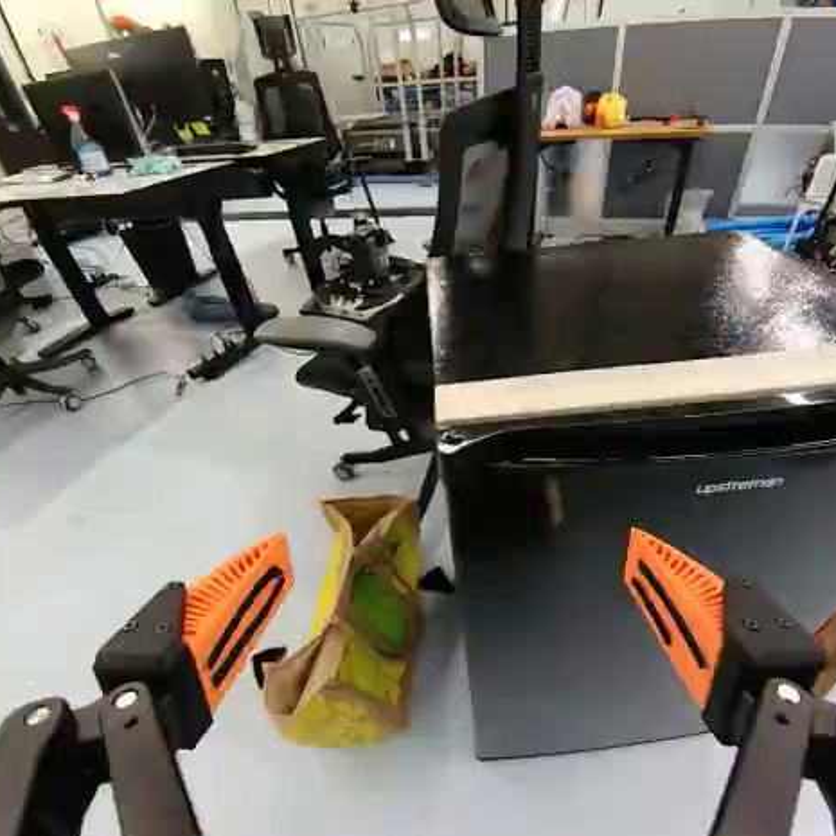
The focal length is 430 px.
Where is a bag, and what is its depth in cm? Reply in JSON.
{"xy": [353, 648], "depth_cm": 79.0}
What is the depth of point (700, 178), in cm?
267.6
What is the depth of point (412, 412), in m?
0.914
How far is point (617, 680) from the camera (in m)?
0.591
